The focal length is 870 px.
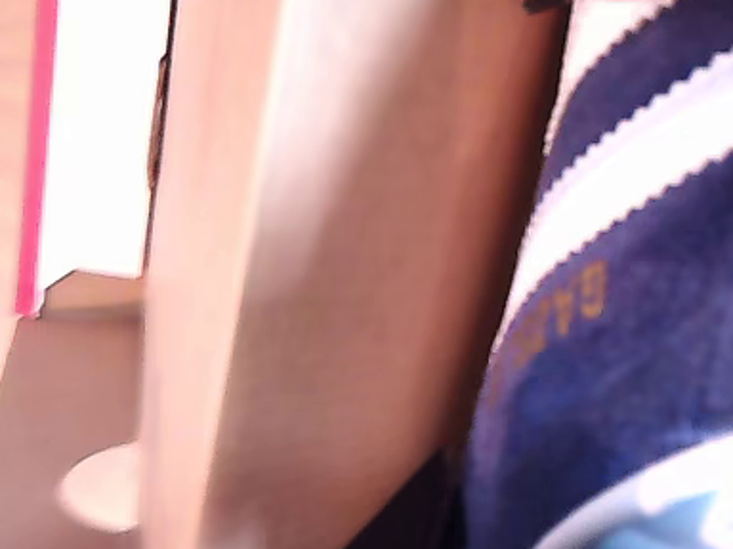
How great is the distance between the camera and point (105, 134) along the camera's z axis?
311mm

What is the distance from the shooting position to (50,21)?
0.298 m

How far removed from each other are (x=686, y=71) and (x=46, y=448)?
0.211 meters

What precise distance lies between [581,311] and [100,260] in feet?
0.885

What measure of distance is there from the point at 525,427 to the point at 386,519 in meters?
0.025

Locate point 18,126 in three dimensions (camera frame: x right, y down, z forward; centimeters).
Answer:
(-14.8, -6.3, 39.3)

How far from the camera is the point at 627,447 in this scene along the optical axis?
0.255ft

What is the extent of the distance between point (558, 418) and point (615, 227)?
0.020 metres

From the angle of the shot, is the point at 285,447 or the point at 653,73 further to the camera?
the point at 285,447

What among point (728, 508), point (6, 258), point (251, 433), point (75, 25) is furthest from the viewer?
point (6, 258)

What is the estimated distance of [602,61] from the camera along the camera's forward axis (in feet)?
0.308

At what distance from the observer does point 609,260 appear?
0.284ft

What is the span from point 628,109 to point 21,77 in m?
0.351

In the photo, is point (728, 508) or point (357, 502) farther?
point (357, 502)

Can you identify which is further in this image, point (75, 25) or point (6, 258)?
point (6, 258)

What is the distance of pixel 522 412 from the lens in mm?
90

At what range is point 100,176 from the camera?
316 mm

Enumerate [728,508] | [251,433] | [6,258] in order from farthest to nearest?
[6,258]
[251,433]
[728,508]

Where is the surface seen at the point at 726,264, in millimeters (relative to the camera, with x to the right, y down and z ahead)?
(33, -1, 77)

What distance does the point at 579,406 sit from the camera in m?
0.085

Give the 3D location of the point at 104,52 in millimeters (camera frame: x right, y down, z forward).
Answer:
(-86, -74, 301)

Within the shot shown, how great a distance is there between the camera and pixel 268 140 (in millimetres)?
123
